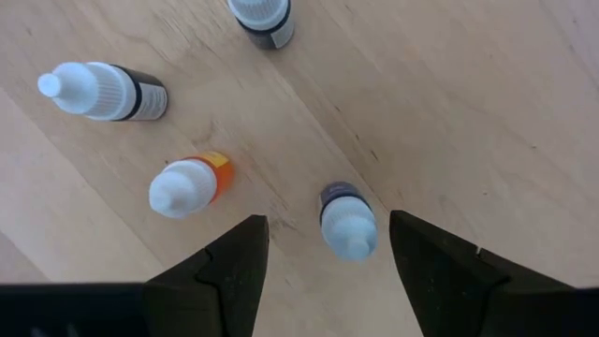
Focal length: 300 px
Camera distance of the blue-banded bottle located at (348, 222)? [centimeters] 8.8 centimeters or so.
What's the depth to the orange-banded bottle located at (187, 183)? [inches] Estimated at 3.4 inches.
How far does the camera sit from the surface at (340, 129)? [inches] That's 4.7 inches.
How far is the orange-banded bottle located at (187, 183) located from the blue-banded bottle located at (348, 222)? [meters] ~0.048 meters
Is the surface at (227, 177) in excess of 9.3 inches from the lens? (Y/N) N
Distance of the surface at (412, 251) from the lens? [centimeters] It's 8.7 centimeters away.
